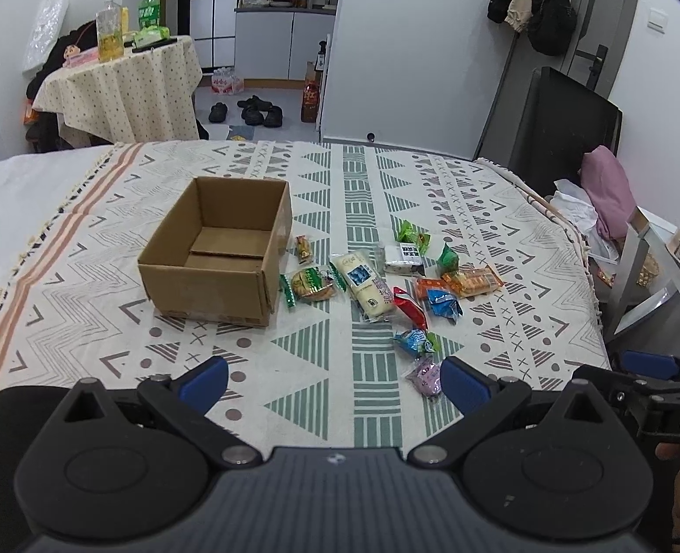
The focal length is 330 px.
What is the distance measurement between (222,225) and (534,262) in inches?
22.24

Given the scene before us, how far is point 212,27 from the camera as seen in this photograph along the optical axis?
2.253 m

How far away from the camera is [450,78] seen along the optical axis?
1391 mm

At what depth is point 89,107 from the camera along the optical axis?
640mm

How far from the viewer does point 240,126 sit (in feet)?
5.837

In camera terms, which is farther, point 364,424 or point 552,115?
point 552,115

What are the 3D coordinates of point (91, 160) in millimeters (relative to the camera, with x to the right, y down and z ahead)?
(-656, -312, 634)

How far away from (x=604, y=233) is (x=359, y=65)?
132.5cm

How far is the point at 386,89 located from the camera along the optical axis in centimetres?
146.3

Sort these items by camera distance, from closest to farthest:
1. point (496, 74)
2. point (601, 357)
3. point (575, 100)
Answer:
point (601, 357)
point (575, 100)
point (496, 74)

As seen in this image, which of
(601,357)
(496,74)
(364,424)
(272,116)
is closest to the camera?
(364,424)

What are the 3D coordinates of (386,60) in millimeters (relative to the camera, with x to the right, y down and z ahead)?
(234, -1070, 1344)

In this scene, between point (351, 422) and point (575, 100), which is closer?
point (351, 422)

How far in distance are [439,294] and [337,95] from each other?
1.455m

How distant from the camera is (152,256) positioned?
0.339 m

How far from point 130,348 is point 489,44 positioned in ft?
6.092

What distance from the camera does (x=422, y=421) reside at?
33.4cm

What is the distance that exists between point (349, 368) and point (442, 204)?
42.3 centimetres

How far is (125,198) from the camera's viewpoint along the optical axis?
0.548m

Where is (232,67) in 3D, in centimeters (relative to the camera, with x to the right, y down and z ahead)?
(-94.8, -185.8, 234.4)

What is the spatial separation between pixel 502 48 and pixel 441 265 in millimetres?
1545

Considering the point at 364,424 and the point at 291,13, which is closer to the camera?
the point at 364,424

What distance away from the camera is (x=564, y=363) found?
39.2 cm
